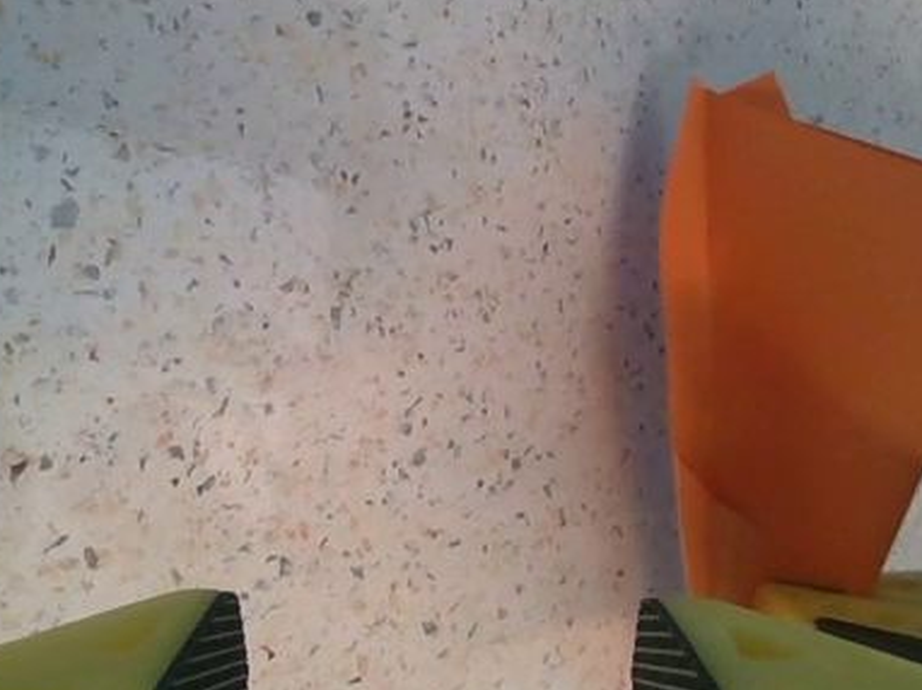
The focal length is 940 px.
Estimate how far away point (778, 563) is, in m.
0.226
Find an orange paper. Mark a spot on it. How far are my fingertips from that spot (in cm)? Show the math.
Where the fingertips would meet: pixel (439, 638), depth ≈ 9.3 cm
Orange paper: pixel (838, 269), depth ≈ 21.8 cm
Forward = object depth - fingertip depth = 21.8 - 9.3 = 12.5 cm
Right of the fingertips ≈ 9.4 cm
Down from the fingertips ≈ -4.0 cm
Straight-line distance = sqrt(forward^2 + right^2 + down^2) = sqrt(12.5^2 + 9.4^2 + (-4.0)^2) = 16.1 cm
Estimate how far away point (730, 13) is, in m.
0.280
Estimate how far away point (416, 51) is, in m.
0.197
